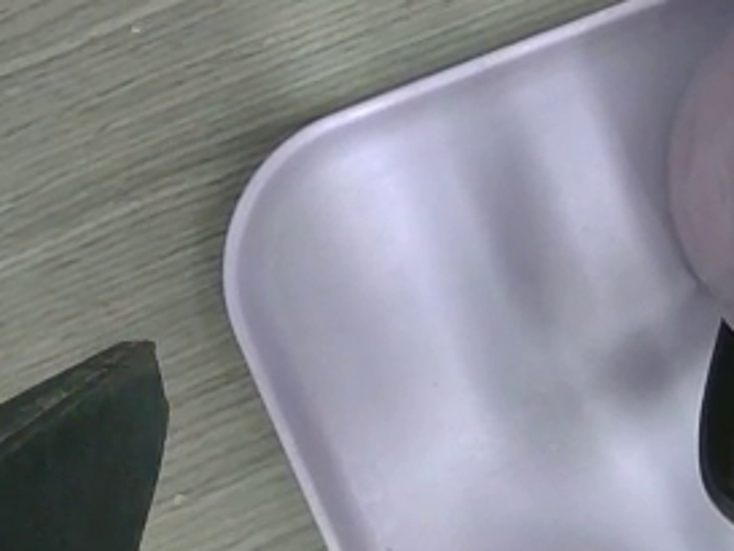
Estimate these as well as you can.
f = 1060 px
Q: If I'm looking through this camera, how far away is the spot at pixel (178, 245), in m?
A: Maybe 0.231 m.
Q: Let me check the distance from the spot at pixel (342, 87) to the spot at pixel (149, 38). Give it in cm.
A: Estimated: 4.1 cm.
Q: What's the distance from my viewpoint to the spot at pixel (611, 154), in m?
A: Maybe 0.234 m.
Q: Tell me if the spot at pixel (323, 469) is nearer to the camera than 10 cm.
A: No
